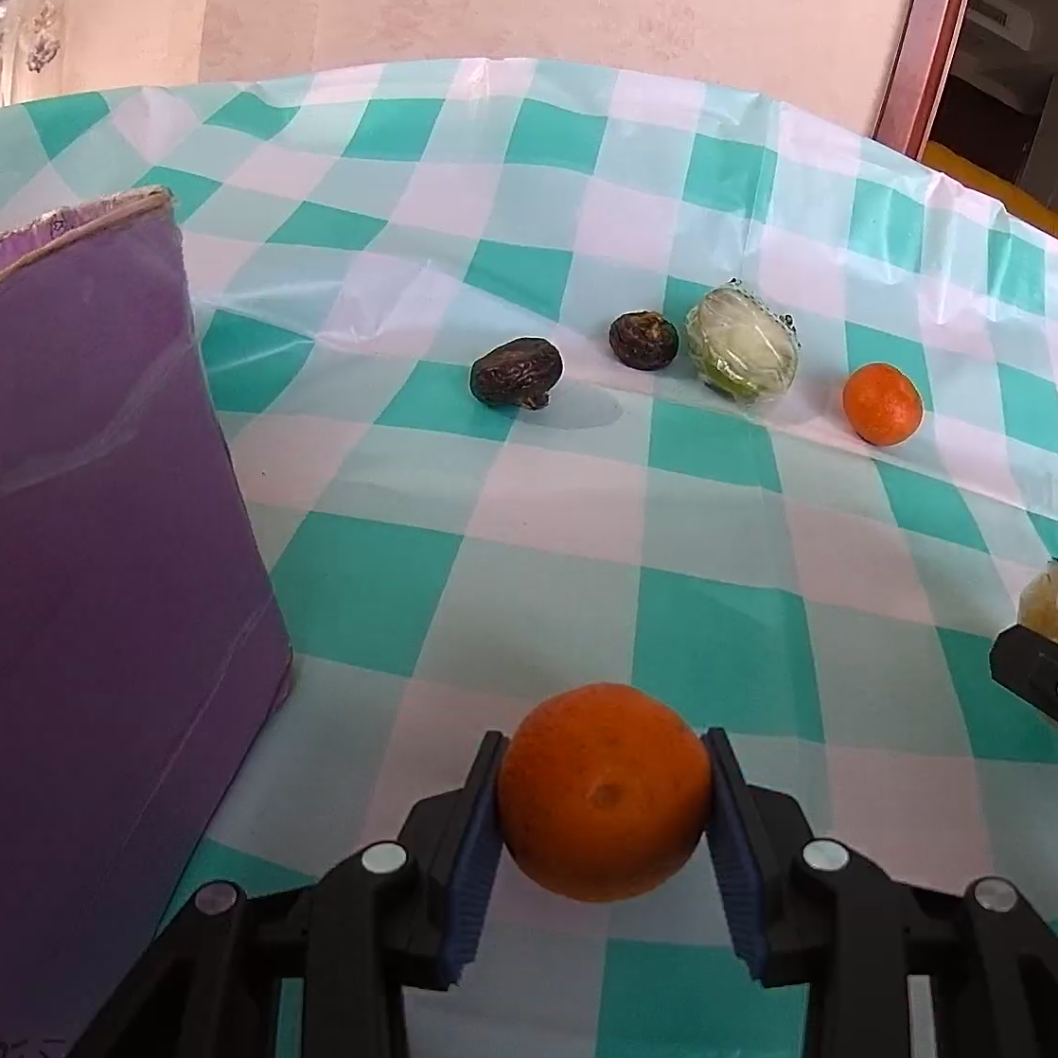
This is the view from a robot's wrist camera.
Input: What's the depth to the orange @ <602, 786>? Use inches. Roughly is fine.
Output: Close to 4 inches.
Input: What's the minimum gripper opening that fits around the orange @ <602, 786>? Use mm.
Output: 38 millimetres wide.
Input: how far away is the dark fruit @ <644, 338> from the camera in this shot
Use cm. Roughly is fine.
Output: Around 27 centimetres.
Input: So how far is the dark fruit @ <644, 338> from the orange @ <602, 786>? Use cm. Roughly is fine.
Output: I'd say 24 centimetres.
